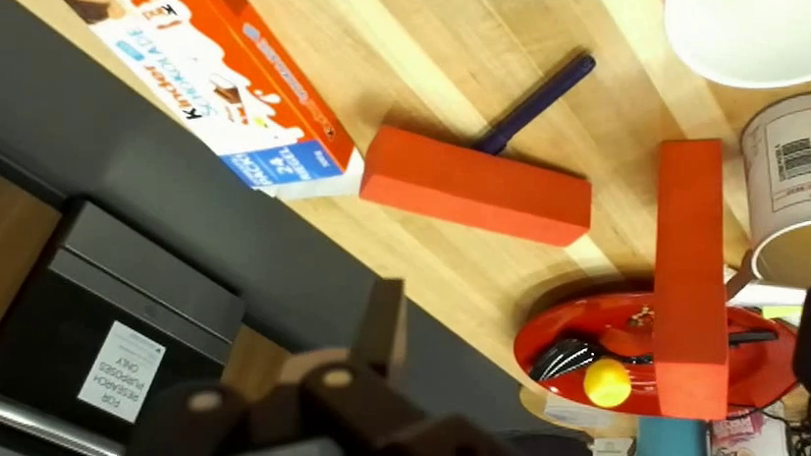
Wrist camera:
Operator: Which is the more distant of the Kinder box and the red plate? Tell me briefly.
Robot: The red plate lies farther out.
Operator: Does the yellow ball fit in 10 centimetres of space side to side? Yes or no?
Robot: yes
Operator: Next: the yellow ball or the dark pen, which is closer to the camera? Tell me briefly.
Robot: The dark pen.
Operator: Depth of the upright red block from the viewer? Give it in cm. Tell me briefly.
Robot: I'd estimate 39.1 centimetres.
